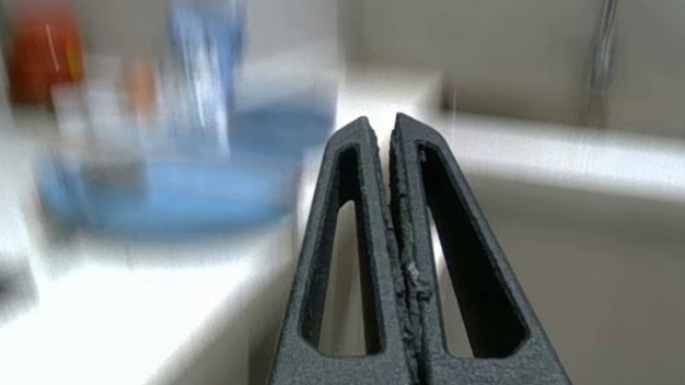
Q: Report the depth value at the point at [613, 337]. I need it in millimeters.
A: 863 millimeters from the camera.
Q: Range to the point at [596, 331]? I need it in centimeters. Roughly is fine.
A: Somewhere near 87 centimeters.
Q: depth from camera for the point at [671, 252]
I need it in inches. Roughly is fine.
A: The depth is 32 inches.
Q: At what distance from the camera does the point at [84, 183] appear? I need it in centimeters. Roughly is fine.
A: Roughly 52 centimeters.
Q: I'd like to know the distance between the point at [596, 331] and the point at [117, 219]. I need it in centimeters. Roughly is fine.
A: Around 62 centimeters, point to point.
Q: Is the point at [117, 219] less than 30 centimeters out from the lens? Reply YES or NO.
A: NO
